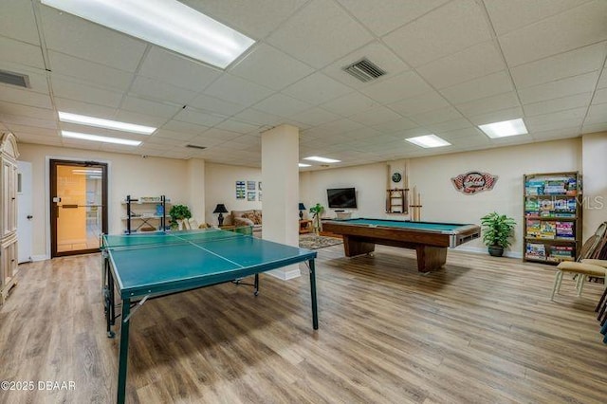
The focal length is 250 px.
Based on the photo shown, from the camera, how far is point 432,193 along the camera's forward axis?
23.2ft

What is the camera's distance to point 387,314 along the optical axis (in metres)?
2.86

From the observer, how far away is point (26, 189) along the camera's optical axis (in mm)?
5078

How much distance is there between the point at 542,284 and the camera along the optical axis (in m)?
3.83

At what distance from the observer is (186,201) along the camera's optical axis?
7.66 m

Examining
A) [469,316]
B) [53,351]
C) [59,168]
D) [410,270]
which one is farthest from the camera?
[59,168]

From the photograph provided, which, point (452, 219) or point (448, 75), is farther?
point (452, 219)

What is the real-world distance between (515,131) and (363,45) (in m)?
4.27

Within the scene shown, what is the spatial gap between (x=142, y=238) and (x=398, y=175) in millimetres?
6803

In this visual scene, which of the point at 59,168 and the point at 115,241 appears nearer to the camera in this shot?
the point at 115,241

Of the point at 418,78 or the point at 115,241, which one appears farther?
the point at 115,241

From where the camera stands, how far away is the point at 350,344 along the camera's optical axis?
2.26 meters

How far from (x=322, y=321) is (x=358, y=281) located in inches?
57.9

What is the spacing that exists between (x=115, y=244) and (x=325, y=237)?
21.3ft

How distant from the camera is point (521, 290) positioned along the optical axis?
3.59m

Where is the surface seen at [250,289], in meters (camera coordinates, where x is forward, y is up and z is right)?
(3.67, -1.28, -0.77)

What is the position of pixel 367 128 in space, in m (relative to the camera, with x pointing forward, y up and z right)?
(4.42, 1.29, 1.12)

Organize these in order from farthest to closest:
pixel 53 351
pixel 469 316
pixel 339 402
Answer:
pixel 469 316 > pixel 53 351 > pixel 339 402

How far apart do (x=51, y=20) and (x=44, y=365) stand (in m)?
2.55

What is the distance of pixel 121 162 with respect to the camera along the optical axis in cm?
650

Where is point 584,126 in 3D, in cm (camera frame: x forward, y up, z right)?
(425, 127, 473)

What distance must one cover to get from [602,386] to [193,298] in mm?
3890

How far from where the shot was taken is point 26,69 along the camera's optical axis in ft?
7.75
